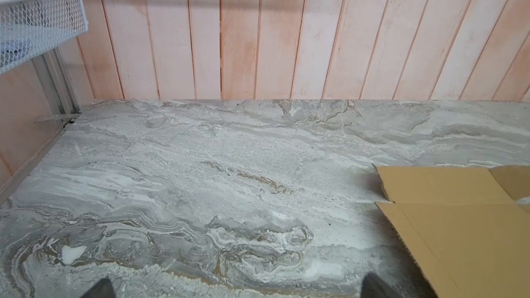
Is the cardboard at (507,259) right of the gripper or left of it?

right

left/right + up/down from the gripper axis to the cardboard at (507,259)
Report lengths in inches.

right 9.9 and down 4.1

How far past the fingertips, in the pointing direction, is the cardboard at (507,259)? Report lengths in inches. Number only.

3.9

